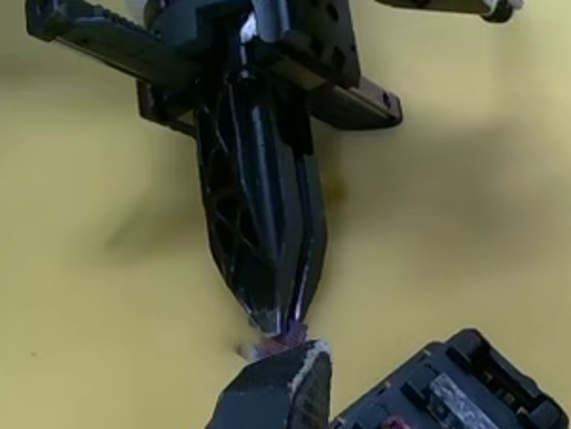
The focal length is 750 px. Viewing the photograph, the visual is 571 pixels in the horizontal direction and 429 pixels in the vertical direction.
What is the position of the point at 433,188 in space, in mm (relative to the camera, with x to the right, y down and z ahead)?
(47, -8, 236)

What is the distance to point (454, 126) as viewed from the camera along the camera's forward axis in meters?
0.26

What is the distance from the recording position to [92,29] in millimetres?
203

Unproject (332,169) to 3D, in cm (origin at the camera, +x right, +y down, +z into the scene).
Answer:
(1.6, -1.4, 24.2)

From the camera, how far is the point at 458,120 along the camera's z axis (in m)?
0.26

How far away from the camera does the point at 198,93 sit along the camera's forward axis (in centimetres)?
22.7

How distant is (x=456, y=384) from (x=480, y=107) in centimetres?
12.5

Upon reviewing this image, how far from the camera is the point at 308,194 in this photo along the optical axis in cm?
21.7

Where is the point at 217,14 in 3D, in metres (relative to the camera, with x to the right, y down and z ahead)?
(-0.018, -0.055, 0.219)

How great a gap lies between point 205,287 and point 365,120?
0.08 metres

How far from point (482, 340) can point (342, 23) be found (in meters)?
0.11

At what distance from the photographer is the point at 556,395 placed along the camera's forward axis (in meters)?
0.19

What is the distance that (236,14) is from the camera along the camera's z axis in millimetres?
218

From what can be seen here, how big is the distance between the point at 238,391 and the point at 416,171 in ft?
0.57

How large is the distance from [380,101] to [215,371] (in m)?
0.10

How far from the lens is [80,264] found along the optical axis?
8.56 inches

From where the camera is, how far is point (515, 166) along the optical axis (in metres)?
0.24

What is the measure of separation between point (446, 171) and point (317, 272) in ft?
0.20
